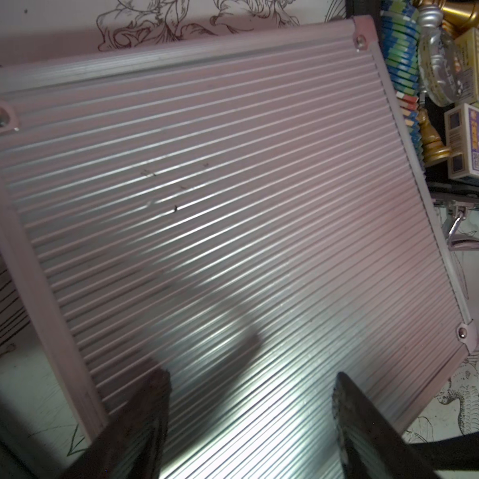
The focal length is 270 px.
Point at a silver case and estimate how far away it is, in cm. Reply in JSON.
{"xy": [212, 198], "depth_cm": 11.3}
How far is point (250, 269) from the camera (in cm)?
11.7
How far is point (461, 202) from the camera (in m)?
0.239
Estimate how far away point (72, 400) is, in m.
0.087
